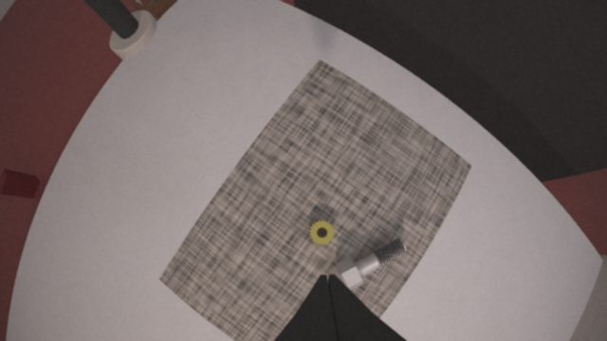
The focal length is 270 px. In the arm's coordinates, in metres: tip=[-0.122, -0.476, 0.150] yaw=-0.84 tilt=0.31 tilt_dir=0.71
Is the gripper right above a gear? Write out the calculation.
Gear: pixel (327, 234)
Going straight down, the gripper lands at: (317, 249)
Error right in the picture ≈ 0.011 m
Error up in the picture ≈ 0.018 m
Picture right, in the arm's axes = (cos(yaw), sin(yaw)) = (cos(-0.84), sin(-0.84)) = (0.667, -0.745)
Picture up, in the arm's axes = (-sin(yaw), cos(yaw)) = (0.745, 0.667)
Move = error right × picture right + error up × picture up = 0.011 × (0.667, -0.745) + 0.018 × (0.745, 0.667) = (0.021, 0.004) m
New position = tip + move = (-0.122, -0.476) + (0.021, 0.004) = (-0.101, -0.472) m
Distance to move = √(0.021² + 0.004²) = 0.021 m
Lined up (within 0.02 m)? 0.021 ≥ 0.02, so no
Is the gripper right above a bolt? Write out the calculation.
Bolt: pixel (368, 263)
Going straight down, the gripper lands at: (317, 249)
Error right in the picture ≈ 0.055 m
Error up in the picture ≈ -0.015 m
Picture right, in the arm's axes = (cos(yaw), sin(yaw)) = (cos(-0.84), sin(-0.84)) = (0.667, -0.745)
Picture up, in the arm's axes = (-sin(yaw), cos(yaw)) = (0.745, 0.667)
Move = error right × picture right + error up × picture up = 0.055 × (0.667, -0.745) + (-0.015) × (0.745, 0.667) = (0.026, -0.051) m
New position = tip + move = (-0.122, -0.476) + (0.026, -0.051) = (-0.096, -0.527) m
Distance to move = √(0.026² + (-0.051)²) = 0.057 m
Lined up (within 0.02 m)? 0.057 ≥ 0.02, so no
